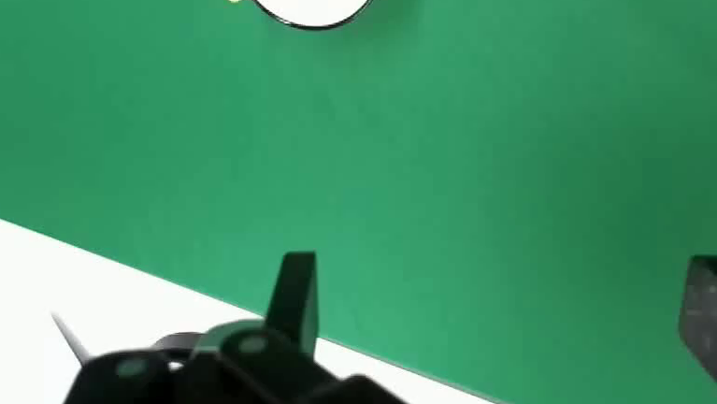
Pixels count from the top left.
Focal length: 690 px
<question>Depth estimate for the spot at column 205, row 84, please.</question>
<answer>581 millimetres.</answer>
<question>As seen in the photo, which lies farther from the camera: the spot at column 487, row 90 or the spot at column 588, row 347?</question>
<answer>The spot at column 588, row 347.</answer>
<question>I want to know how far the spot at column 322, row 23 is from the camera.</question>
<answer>434 millimetres.</answer>
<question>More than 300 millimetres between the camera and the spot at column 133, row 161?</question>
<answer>Yes.</answer>
